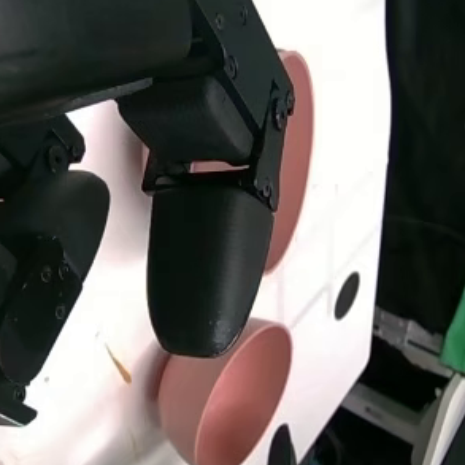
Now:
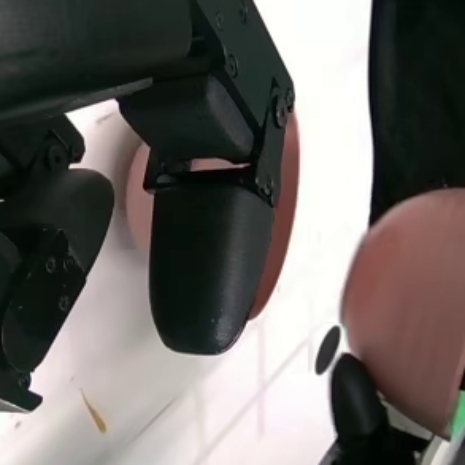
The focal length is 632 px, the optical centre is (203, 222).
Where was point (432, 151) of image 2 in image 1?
[453, 92]
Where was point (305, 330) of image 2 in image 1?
[325, 277]
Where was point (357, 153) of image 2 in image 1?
[375, 99]
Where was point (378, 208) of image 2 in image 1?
[397, 153]
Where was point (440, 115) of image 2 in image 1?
[461, 54]
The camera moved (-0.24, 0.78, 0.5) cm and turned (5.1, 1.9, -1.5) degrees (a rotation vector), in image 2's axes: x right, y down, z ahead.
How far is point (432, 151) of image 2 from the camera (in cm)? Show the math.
In image 1: (453, 92)
Lens distortion: small
Corrected for the turn = (453, 92) rotated by (-5.1, -1.9, 1.5) degrees = (428, 157)
Parallax in y = 157 - 151 = 6 px, too small to triangulate
Depth by eye ≈ 98.7 cm
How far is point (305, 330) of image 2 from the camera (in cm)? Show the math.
In image 1: (325, 277)
Lens distortion: small
Corrected for the turn = (325, 277) rotated by (-5.1, -1.9, 1.5) degrees = (302, 337)
Parallax in y = 337 - 330 = 7 px, too small to triangulate
Depth by eye ≈ 65.2 cm
